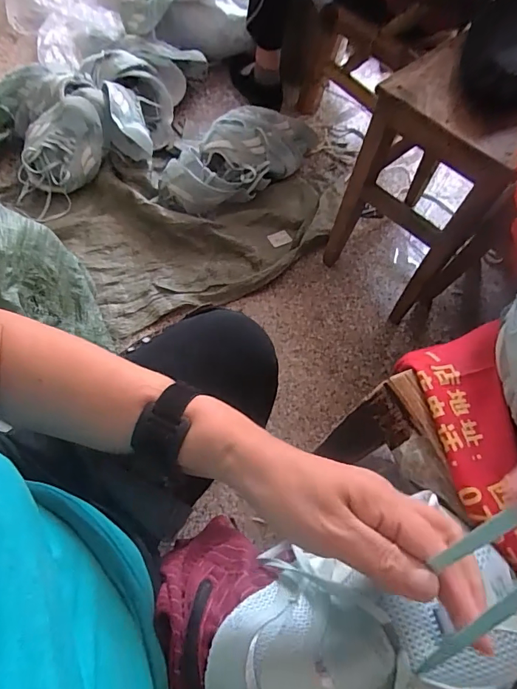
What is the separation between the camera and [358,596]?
0.316 meters

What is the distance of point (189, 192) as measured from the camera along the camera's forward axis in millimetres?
994

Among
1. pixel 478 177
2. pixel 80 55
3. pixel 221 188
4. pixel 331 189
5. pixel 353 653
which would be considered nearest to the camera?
pixel 353 653

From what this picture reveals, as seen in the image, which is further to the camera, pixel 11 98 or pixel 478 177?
pixel 11 98

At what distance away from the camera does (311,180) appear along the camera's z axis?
44.62 inches

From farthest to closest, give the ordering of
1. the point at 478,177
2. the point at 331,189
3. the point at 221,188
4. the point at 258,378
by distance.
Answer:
the point at 331,189
the point at 221,188
the point at 478,177
the point at 258,378

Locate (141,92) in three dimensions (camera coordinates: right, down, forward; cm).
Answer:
(-30.1, -64.5, 110.1)

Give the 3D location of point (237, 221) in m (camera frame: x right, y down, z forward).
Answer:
(-0.054, -0.294, 1.048)

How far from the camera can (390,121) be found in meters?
0.679

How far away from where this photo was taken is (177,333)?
0.477 meters

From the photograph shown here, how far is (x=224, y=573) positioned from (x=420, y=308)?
75.6 centimetres

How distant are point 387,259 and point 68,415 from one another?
88.8 centimetres

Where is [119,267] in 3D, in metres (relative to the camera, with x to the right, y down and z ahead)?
(-0.318, -0.177, 0.989)

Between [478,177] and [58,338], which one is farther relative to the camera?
[478,177]

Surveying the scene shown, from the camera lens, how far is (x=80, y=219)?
1.043 m

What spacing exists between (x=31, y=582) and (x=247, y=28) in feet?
4.307

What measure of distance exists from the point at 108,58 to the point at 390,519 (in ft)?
4.099

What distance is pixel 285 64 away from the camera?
1.230m

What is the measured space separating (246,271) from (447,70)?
50.7 centimetres

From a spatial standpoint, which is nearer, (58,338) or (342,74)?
(58,338)

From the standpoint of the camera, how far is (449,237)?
75.9 centimetres

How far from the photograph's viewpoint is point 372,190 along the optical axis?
2.538 ft
